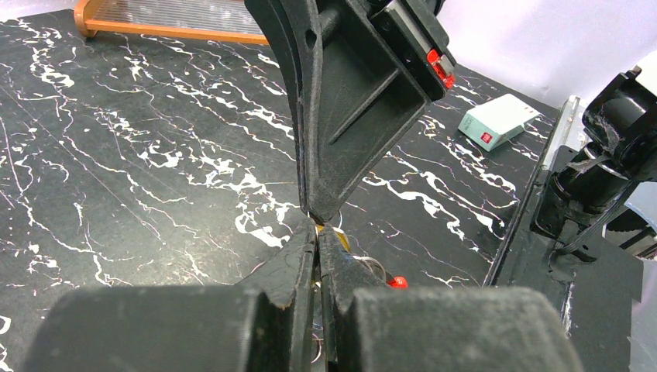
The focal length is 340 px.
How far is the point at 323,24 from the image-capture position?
14.6 centimetres

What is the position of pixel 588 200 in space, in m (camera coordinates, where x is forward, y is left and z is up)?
(0.387, -0.311, -0.013)

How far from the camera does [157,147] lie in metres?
0.355

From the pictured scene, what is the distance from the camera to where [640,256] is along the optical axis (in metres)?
0.369

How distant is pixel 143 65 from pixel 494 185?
0.486m

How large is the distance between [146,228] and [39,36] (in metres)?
0.378

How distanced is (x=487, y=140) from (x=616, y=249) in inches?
7.37

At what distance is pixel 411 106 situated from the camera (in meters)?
0.167

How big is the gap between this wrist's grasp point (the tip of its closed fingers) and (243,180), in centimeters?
21.2

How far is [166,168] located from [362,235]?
0.683 ft

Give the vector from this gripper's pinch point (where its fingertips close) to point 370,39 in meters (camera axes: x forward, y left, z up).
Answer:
(0.005, -0.025, 0.087)

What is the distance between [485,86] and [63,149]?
61.9 centimetres

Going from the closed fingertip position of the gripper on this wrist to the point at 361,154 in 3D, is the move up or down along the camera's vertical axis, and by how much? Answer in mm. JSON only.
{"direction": "up", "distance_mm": 34}

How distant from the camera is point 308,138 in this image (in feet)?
0.494

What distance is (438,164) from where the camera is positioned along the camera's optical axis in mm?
417

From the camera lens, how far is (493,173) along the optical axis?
42.5 cm

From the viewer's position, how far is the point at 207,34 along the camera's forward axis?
1.617 ft

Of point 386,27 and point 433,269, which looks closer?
point 386,27

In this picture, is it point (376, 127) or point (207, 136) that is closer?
point (376, 127)

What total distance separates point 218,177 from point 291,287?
0.286 m

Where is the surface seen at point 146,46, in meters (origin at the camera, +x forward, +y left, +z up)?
(0.486, 0.258, 0.210)

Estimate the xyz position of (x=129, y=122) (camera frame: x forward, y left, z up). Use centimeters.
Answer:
(37.5, 21.7, 7.6)

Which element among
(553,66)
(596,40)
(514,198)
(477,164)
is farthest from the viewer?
(553,66)

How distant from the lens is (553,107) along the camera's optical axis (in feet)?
2.076

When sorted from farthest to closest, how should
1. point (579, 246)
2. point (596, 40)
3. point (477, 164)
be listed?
point (596, 40)
point (477, 164)
point (579, 246)

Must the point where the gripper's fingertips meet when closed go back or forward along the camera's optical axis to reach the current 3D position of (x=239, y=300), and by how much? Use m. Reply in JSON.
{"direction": "back", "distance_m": 0.115}

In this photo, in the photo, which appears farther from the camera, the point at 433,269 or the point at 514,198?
the point at 514,198
